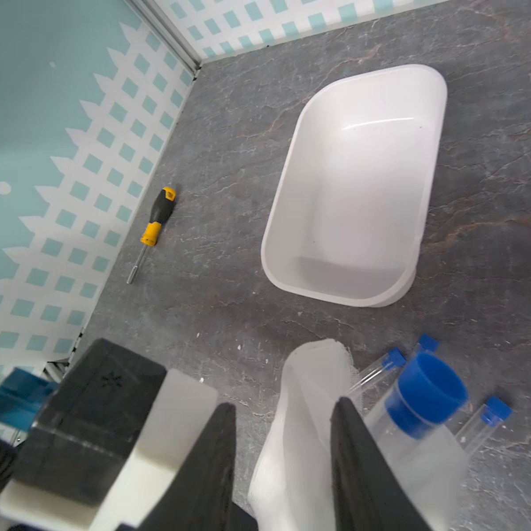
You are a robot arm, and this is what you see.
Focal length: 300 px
Measured from the fingertips, the blue cap at column 497, row 410 is 0.231m away.
The white tray at column 350, row 207 is located 0.307m from the end effector's fingertips.
